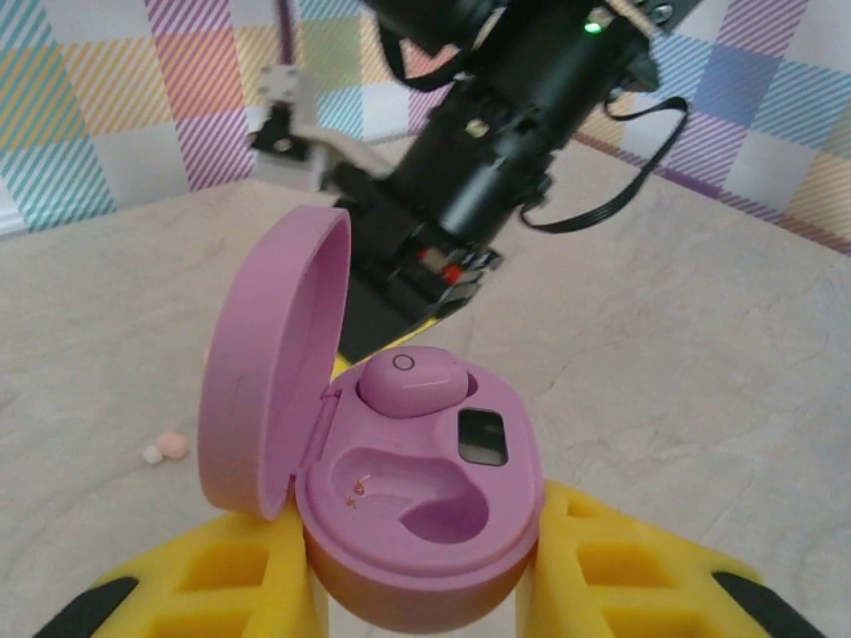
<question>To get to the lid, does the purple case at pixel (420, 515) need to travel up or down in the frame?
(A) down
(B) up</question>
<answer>B</answer>
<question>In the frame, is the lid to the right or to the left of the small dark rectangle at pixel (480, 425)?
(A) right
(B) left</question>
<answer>B</answer>
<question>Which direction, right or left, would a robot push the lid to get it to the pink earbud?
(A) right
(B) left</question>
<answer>A</answer>
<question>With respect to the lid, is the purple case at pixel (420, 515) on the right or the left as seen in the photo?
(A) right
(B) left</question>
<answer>A</answer>
